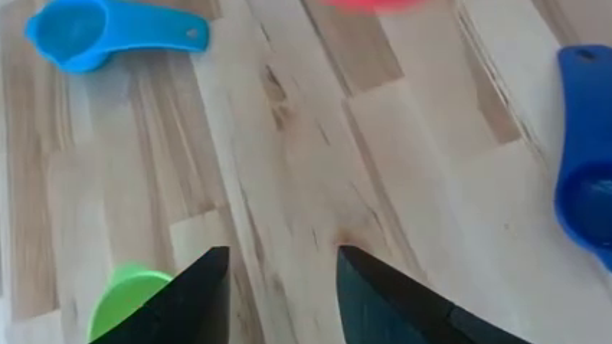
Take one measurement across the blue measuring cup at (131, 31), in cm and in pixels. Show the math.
Real span ~ 13.9 cm
Edges: (26, 31), (208, 31)
Apparent span = 208 - 26 = 182 px
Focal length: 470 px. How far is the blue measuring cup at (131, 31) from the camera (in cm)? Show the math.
Distance from the camera = focal length * real span / apparent span = 470 * 13.9 / 182 = 35.9 cm
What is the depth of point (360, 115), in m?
0.298
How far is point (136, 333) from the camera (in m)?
0.065
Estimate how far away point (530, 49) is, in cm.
28.0
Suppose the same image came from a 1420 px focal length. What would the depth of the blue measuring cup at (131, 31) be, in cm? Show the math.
Distance from the camera = focal length * real span / apparent span = 1420 * 13.9 / 182 = 108.5 cm
